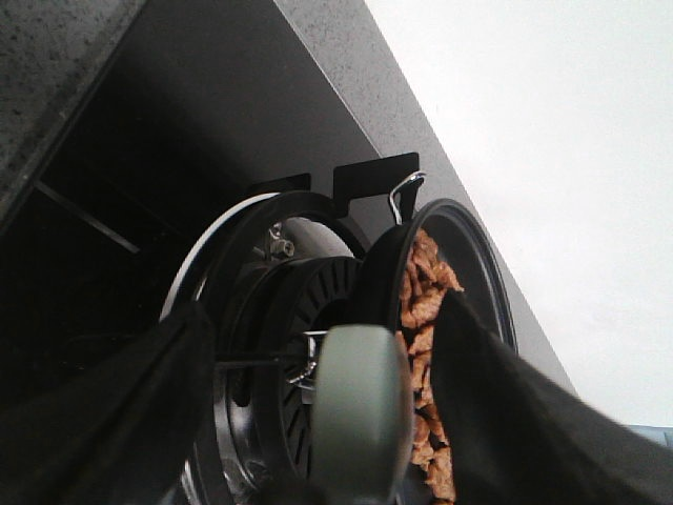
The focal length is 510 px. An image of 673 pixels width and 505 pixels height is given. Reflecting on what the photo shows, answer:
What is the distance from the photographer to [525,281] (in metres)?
0.678

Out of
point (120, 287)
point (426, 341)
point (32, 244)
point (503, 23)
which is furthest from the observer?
point (503, 23)

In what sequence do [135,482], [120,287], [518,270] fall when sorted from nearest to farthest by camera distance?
[135,482]
[120,287]
[518,270]

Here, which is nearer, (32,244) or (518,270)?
(32,244)

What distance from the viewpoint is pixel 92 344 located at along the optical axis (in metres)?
0.170

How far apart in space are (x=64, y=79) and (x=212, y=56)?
7.6 centimetres

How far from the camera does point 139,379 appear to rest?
0.081m

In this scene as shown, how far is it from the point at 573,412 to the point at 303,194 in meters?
0.194

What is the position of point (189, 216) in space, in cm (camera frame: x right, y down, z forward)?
(-6.1, -0.5, 21.3)

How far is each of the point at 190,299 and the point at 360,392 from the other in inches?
5.15

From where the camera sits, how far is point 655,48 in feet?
1.183

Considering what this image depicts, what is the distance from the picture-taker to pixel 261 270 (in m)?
0.225

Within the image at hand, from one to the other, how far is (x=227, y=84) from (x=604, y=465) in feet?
0.718

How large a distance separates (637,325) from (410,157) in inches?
23.89

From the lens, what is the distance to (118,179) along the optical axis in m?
0.186

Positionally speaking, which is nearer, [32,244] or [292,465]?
[32,244]

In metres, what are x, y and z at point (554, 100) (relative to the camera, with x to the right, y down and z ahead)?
(0.175, -0.103, 0.417)

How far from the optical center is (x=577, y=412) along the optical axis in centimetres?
7.7

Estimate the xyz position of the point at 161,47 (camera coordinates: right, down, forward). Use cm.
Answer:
(-7.1, -7.3, 21.0)

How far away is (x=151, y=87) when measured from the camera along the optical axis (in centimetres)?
20.4

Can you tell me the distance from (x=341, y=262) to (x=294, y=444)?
8.2 centimetres

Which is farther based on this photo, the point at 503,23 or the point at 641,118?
the point at 641,118

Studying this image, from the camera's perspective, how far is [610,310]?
691mm
